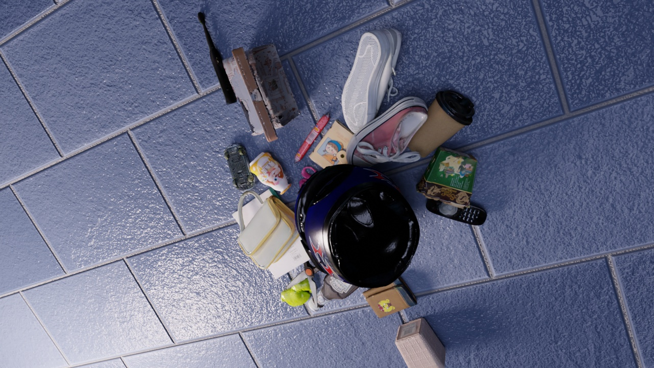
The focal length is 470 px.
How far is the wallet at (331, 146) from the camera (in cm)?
109.4
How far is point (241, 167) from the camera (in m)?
1.155
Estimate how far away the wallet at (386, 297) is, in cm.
120.7
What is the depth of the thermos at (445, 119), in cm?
98.2
